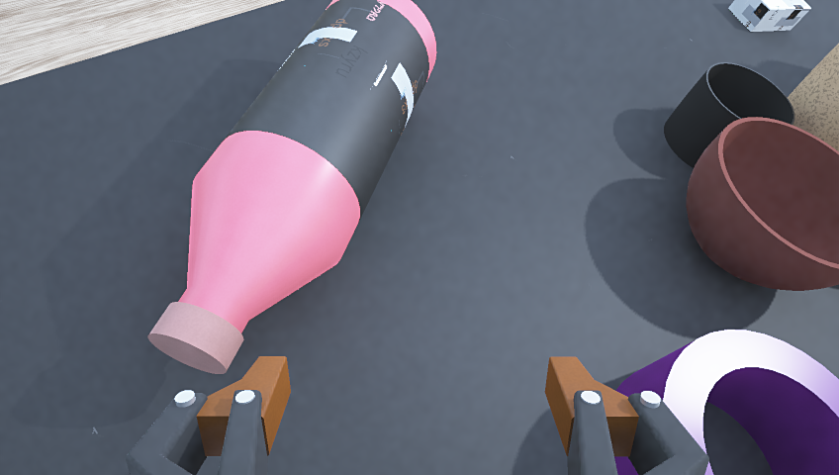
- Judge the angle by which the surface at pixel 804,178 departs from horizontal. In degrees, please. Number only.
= 78
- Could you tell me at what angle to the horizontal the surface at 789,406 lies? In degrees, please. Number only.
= 90
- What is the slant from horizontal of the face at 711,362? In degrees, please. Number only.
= 0
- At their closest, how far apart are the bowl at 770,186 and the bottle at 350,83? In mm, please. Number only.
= 166
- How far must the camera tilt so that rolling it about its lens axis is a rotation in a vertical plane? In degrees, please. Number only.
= 55
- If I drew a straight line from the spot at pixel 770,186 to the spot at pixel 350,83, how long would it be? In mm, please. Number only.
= 286
